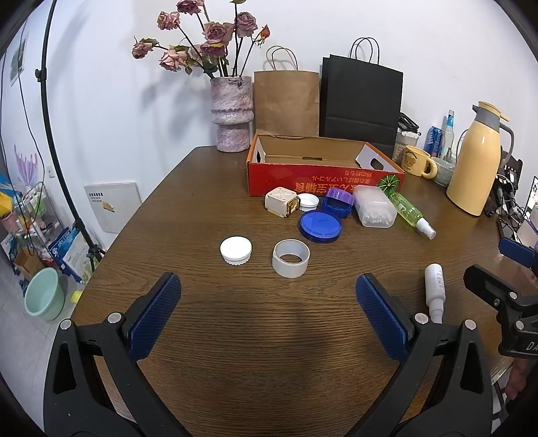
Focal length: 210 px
Query: Which one's further back, the empty red cardboard box or the round blue lid at (320,226)?
Result: empty red cardboard box
Query: Which one's further back, the green spray bottle or the brown bag at (286,101)?
Result: brown bag
Query: Which one's further back, the purple lid at (340,196) or the black bag at (361,104)?
Result: black bag
Query: Give your best guess for how wide the cream cube case is. Give it in inches. Digits only.
Result: 2.4
